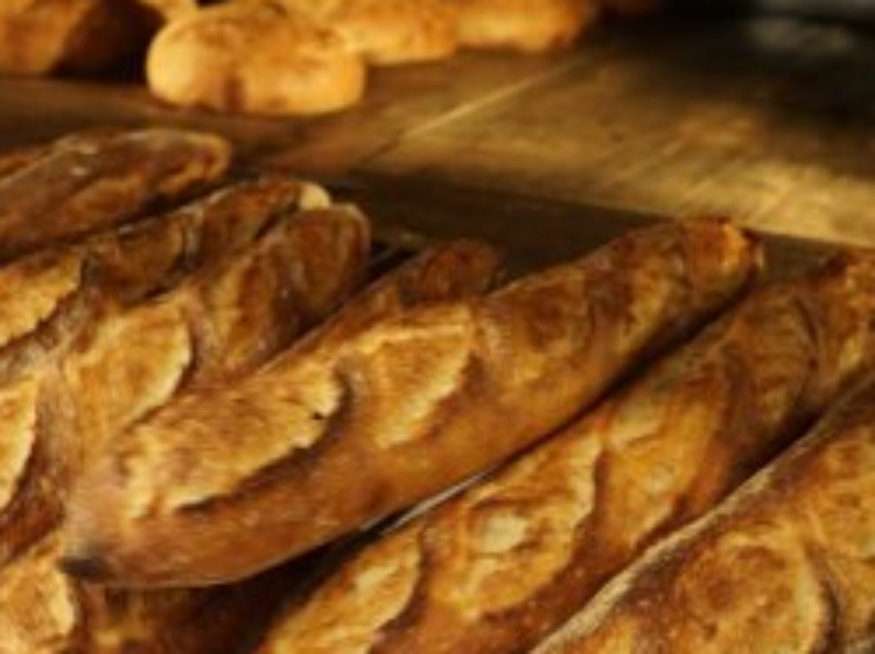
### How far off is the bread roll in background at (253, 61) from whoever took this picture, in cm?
I'd say 134.7 cm.

